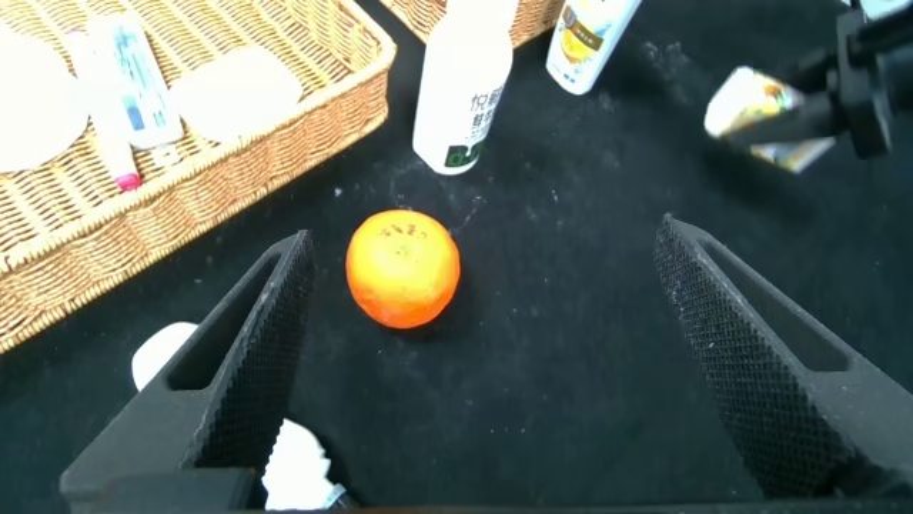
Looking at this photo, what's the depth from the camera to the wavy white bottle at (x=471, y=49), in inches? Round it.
11 in
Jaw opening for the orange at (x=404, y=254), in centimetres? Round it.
7 cm
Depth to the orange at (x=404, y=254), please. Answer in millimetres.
268 mm
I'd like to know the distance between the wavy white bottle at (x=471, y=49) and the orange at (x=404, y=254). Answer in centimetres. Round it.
14 cm
